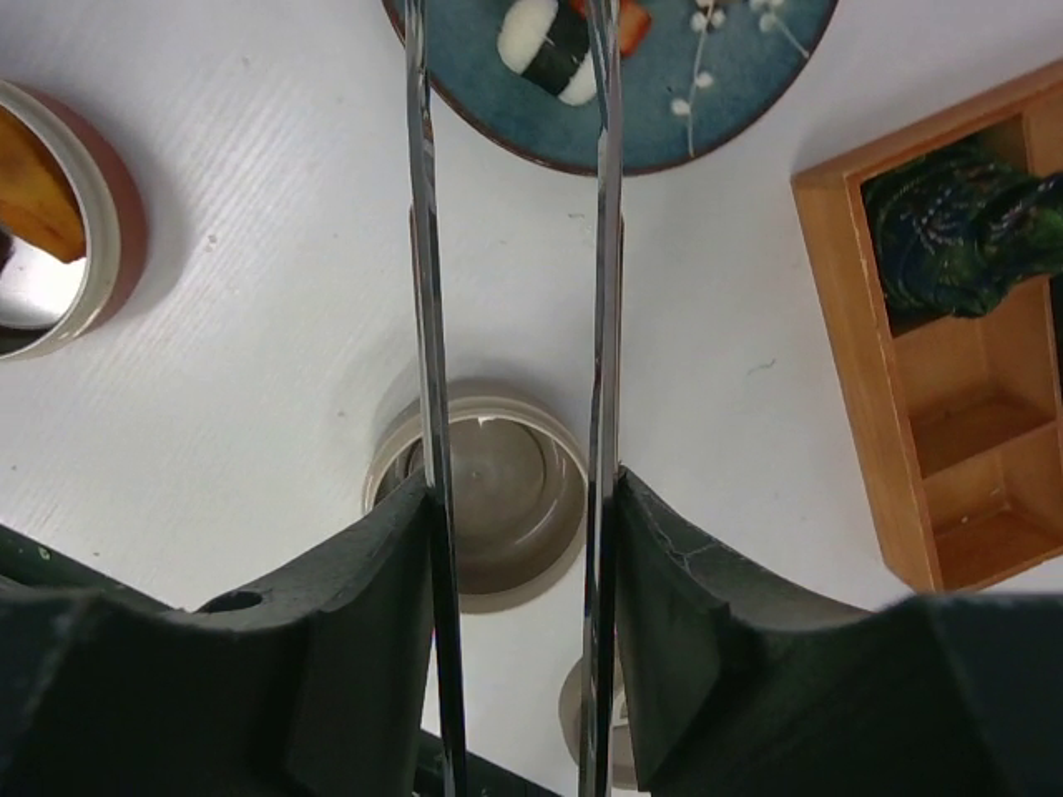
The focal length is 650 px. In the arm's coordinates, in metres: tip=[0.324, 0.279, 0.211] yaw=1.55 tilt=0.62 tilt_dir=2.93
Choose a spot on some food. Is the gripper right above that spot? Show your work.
Food: pixel (39, 203)
Spot straight below the gripper: (473, 329)
Gap right in the picture ≈ -0.173 m
Gap up in the picture ≈ 0.062 m
Picture right, in the arm's axes = (cos(yaw), sin(yaw)) = (cos(1.55), sin(1.55)) = (0.021, 1.000)
Picture up, in the arm's axes = (-sin(yaw), cos(yaw)) = (-1.000, 0.021)
Move = gap right × picture right + gap up × picture up = -0.173 × (0.021, 1.000) + 0.062 × (-1.000, 0.021) = (-0.066, -0.172) m
New position = tip + move = (0.324, 0.279) + (-0.066, -0.172) = (0.258, 0.107) m
Distance to move = √((-0.066)² + (-0.172)²) = 0.184 m
Lined up (within 0.02 m)? 0.184 ≥ 0.02, so no
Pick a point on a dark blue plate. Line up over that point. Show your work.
Dark blue plate: pixel (766, 40)
Spot straight below the gripper: (473, 329)
Gap right in the picture ≈ 0.137 m
Gap up in the picture ≈ 0.136 m
Picture right, in the arm's axes = (cos(yaw), sin(yaw)) = (cos(1.55), sin(1.55)) = (0.021, 1.000)
Picture up, in the arm's axes = (-sin(yaw), cos(yaw)) = (-1.000, 0.021)
Move = gap right × picture right + gap up × picture up = 0.137 × (0.021, 1.000) + 0.136 × (-1.000, 0.021) = (-0.133, 0.140) m
New position = tip + move = (0.324, 0.279) + (-0.133, 0.140) = (0.191, 0.419) m
Distance to move = √((-0.133)² + 0.140²) = 0.193 m
Lined up to begin with (within 0.02 m)? 0.193 ≥ 0.02, so no
